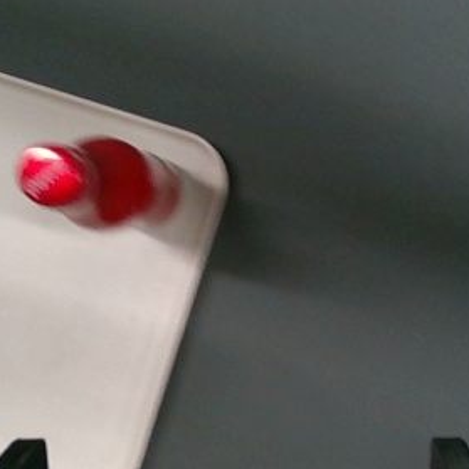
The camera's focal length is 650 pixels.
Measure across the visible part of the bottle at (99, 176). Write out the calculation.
Real size ≈ 4.7 cm
Edges: (99, 137), (99, 227)
Apparent size = 227 - 137 = 90 px
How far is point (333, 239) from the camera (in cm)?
46.4
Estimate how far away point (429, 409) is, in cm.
46.4
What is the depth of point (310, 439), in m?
0.46
